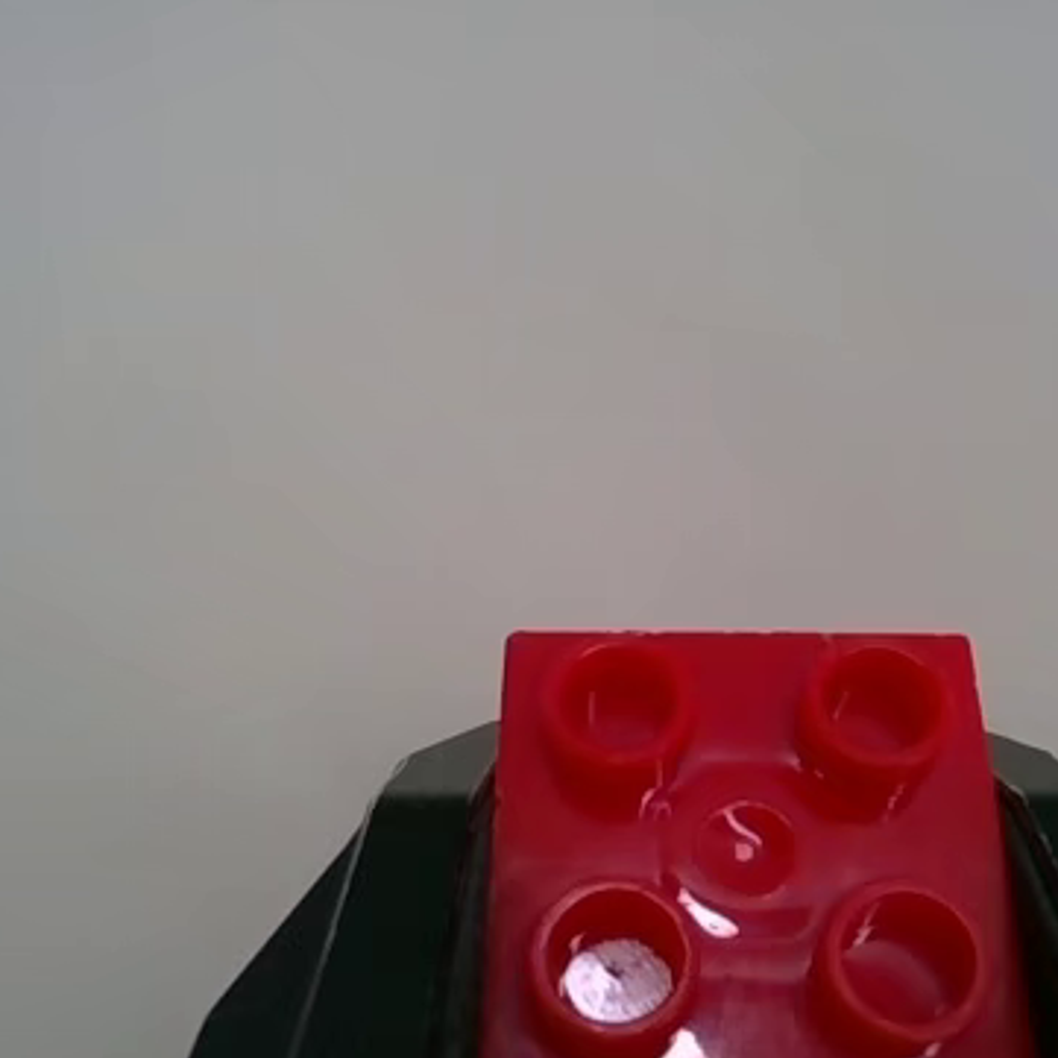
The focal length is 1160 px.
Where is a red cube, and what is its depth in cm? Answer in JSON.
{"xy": [754, 992], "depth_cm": 6.8}
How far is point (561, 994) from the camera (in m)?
0.067
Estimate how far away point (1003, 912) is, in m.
0.070
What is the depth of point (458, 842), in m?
0.070
